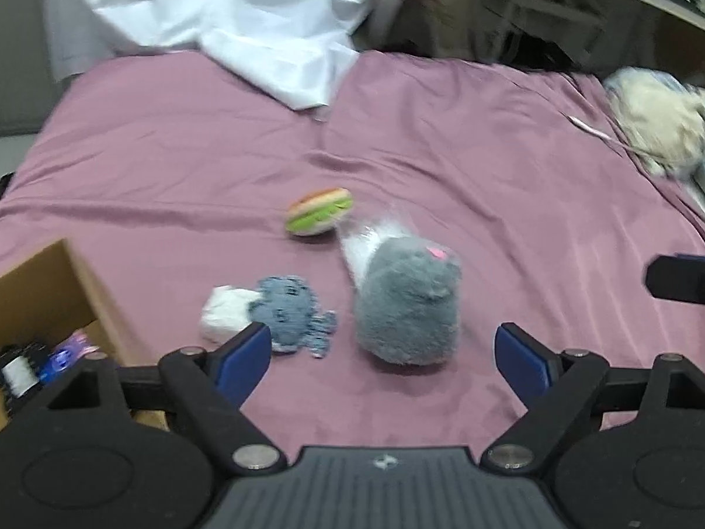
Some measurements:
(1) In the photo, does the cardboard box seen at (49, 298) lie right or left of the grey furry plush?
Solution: Left
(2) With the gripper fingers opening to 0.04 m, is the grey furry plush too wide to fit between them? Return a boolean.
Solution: True
